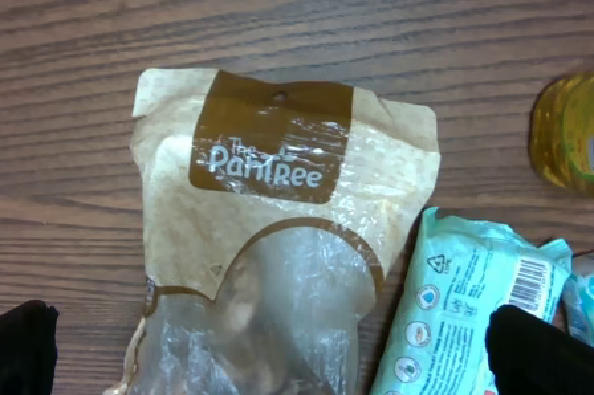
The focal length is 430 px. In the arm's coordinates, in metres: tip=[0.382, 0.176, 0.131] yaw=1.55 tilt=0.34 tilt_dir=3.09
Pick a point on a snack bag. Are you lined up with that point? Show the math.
Snack bag: pixel (288, 167)
Where the gripper would land: (281, 220)
Gap right in the picture: about 0.003 m
Gap up in the picture: about 0.025 m
Picture right, in the arm's axes = (cos(yaw), sin(yaw)) = (cos(1.55), sin(1.55)) = (0.021, 1.000)
Picture up, in the arm's axes = (-sin(yaw), cos(yaw)) = (-1.000, 0.021)
Move = gap right * picture right + gap up * picture up = 0.003 * (0.021, 1.000) + 0.025 * (-1.000, 0.021) = (-0.025, 0.004) m
Target = tip + move = (0.382, 0.176) + (-0.025, 0.004) = (0.357, 0.180) m
Length of the move = sqrt((-0.025)^2 + 0.004^2) = 0.025 m
Lined up (within 0.02 m)? 0.025 >= 0.02, so no
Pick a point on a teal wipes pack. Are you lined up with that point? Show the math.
Teal wipes pack: pixel (479, 269)
Where the gripper would land: (281, 220)
Gap right in the picture: about 0.099 m
Gap up in the picture: about -0.025 m
Picture right, in the arm's axes = (cos(yaw), sin(yaw)) = (cos(1.55), sin(1.55)) = (0.021, 1.000)
Picture up, in the arm's axes = (-sin(yaw), cos(yaw)) = (-1.000, 0.021)
Move = gap right * picture right + gap up * picture up = 0.099 * (0.021, 1.000) + (-0.025) * (-1.000, 0.021) = (0.027, 0.098) m
Target = tip + move = (0.382, 0.176) + (0.027, 0.098) = (0.409, 0.274) m
Length of the move = sqrt(0.027^2 + 0.098^2) = 0.102 m
Lined up (within 0.02 m)? 0.102 >= 0.02, so no
